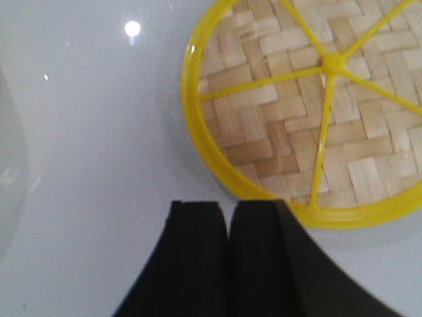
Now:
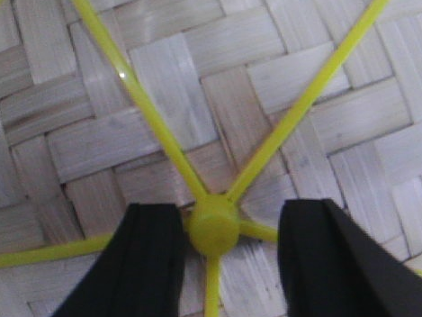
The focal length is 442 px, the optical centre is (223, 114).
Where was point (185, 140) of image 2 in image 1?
[320, 39]
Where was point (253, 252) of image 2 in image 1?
[347, 87]
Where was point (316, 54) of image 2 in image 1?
[376, 16]
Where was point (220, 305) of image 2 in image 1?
[330, 109]
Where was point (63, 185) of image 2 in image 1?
[265, 57]
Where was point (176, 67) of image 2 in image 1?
[317, 16]
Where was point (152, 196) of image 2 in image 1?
[304, 60]
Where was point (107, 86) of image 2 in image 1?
[288, 21]
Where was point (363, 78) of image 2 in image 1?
[396, 27]
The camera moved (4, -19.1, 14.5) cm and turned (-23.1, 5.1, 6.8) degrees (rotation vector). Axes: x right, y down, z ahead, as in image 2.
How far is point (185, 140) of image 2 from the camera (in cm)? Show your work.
Same point in image 1: (320, 39)
Lens distortion: small
With the camera's turn undone = (320, 39) rotated by (23.1, -5.1, -6.8) degrees = (269, -178)
Shift in y = -178 - 140 = -318 px
Pixels from centre = -178 - 114 = -292 px
Depth = (focal length × move down - pixels from centre × move ahead) / shift = (442 × (-19.1) - (-292) × 14.5) / (-318) = (-8442.2 - (-4234)) / (-318) = -4208.2 / (-318) = 13.2 cm
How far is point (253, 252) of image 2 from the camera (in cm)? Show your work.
Same point in image 1: (347, 87)
Lens distortion: small
With the camera's turn undone = (347, 87) rotated by (23.1, -5.1, -6.8) degrees = (302, -119)
Shift in y = -119 - 252 = -371 px
Pixels from centre = -119 - 114 = -233 px
Depth = (focal length × move down - pixels from centre × move ahead) / shift = (442 × (-19.1) - (-233) × 14.5) / (-371) = (-8442.2 - (-3378.5)) / (-371) = -5063.7 / (-371) = 13.6 cm
